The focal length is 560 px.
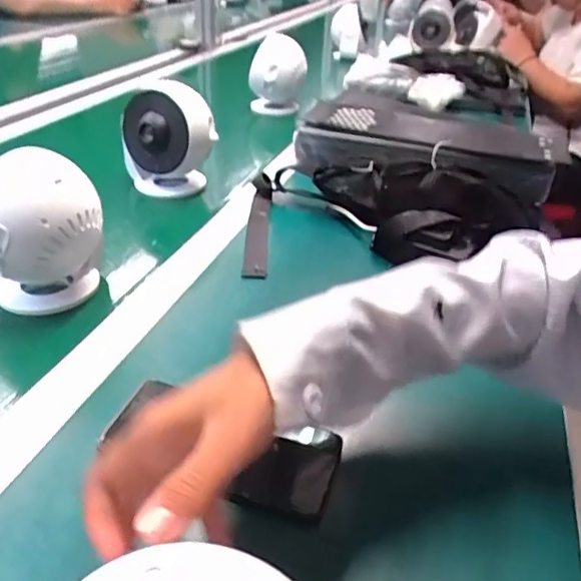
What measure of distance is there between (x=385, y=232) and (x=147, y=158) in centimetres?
32.2

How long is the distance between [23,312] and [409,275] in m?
0.352

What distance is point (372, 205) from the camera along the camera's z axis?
0.665 m

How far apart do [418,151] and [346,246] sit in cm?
22.8

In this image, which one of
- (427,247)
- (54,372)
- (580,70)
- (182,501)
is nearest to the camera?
(182,501)

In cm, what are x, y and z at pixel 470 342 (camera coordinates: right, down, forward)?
(10.3, 3.0, 32.1)

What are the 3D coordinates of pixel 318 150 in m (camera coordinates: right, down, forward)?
(0.040, -0.205, 0.823)

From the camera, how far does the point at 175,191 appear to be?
0.739 m

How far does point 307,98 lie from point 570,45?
0.862m

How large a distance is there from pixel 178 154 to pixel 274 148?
0.514 m

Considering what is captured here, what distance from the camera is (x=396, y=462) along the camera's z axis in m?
0.393

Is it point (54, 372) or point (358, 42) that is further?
point (358, 42)

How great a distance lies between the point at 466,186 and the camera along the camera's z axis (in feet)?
2.068

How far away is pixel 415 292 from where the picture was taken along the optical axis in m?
0.314

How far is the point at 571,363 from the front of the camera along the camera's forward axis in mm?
333

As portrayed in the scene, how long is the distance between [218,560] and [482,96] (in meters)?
1.152

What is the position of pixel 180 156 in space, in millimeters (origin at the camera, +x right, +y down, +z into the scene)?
(-138, -168, 707)

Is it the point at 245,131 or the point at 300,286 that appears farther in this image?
the point at 245,131

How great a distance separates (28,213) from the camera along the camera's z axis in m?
0.443

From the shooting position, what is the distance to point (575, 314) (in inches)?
12.79

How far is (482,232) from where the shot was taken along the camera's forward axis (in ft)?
1.978

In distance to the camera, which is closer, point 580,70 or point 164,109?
point 164,109

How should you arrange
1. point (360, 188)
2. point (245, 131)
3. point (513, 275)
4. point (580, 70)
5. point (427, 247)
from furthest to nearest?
1. point (580, 70)
2. point (245, 131)
3. point (360, 188)
4. point (427, 247)
5. point (513, 275)
